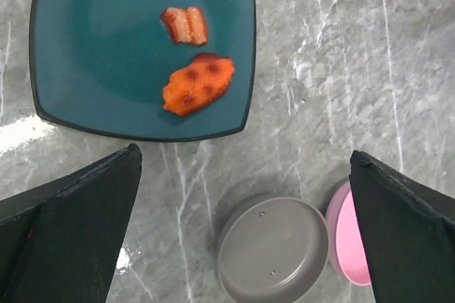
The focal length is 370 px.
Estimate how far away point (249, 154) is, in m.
0.366
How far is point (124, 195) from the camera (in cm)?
13.3
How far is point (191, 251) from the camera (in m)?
0.331
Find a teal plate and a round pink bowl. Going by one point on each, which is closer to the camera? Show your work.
Teal plate: at (104, 54), depth ≈ 29.7 cm
Round pink bowl: at (352, 252), depth ≈ 40.2 cm
Compare the depths: 29.7 < 40.2
Answer: teal plate
